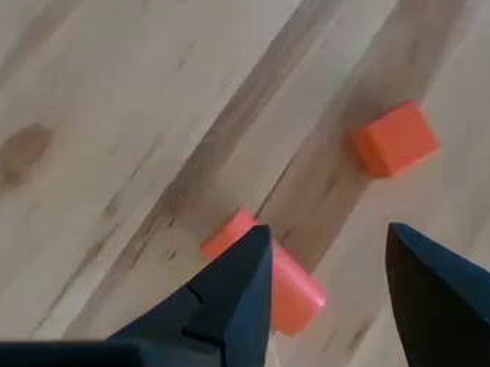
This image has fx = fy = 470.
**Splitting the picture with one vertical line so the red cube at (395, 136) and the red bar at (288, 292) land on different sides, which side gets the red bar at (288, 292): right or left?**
left

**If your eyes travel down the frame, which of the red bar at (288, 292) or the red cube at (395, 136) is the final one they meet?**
the red bar

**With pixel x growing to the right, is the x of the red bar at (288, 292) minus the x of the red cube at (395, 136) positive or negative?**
negative

